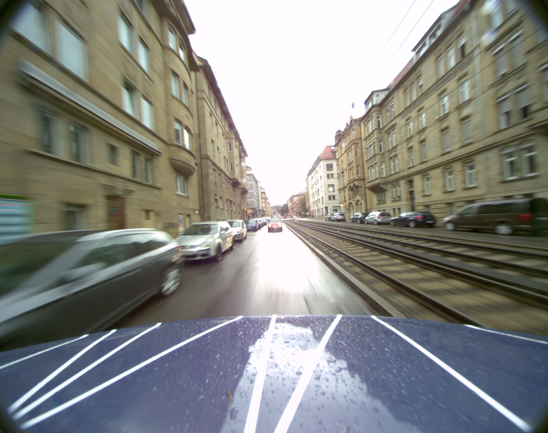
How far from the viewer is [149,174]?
1077 centimetres

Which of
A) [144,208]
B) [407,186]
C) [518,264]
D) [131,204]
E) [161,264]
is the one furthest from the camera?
[407,186]

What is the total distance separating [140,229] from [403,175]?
90.4 feet

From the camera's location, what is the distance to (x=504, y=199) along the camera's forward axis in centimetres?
1362

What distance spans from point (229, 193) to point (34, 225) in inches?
929

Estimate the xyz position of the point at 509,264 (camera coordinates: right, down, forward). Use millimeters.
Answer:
(6663, 1293, 5468)

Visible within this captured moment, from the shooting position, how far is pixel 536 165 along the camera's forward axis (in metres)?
11.8

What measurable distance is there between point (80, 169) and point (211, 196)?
1404 centimetres

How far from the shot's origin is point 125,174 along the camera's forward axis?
8945 millimetres

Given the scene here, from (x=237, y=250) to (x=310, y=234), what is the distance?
330 inches

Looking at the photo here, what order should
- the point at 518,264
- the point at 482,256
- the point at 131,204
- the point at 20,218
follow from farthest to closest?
the point at 131,204 > the point at 482,256 > the point at 518,264 > the point at 20,218

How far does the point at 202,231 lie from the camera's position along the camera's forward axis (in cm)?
876

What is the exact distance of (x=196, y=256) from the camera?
6.26 meters

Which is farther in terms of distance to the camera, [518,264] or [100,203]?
[100,203]

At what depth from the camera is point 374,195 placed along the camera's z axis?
31.6 meters

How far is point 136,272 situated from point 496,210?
15431 mm

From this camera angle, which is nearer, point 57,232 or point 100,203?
point 57,232

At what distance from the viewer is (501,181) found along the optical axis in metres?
13.7

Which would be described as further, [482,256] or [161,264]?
[482,256]

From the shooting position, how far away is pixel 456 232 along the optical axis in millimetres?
12568

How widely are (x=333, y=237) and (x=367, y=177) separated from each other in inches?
1053

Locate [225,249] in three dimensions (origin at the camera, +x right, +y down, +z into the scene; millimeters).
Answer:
(-2099, 1312, 8176)

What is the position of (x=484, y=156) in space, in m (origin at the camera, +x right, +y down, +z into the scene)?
(16.02, -4.75, 14.69)
